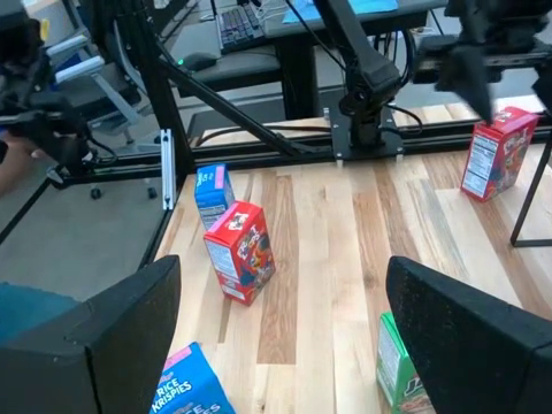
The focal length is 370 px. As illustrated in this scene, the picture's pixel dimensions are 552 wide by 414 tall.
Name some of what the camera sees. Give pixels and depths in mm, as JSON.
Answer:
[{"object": "red box", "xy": [500, 151], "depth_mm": 535}]

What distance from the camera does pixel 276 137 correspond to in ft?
2.371

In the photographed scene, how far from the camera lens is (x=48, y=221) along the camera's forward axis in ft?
7.025

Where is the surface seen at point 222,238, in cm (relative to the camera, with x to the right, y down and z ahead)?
(-6.3, 3.7, 43.3)

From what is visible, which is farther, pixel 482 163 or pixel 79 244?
pixel 79 244

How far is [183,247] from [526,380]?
22.81 inches

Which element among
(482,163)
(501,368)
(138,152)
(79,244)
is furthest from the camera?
(79,244)

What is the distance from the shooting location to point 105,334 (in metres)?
0.061

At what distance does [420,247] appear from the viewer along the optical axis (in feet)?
1.774

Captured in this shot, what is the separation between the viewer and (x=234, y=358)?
0.448 metres

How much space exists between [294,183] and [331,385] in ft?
1.235

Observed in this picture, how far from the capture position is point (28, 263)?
6.167ft

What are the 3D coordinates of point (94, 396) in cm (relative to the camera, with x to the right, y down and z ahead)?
(-3.0, 3.1, 5.9)

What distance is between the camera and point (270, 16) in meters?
1.084

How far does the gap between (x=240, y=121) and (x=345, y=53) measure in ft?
0.715

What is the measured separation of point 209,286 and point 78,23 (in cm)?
296.3

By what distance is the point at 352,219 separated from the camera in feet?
1.985

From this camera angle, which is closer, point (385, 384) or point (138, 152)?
point (385, 384)
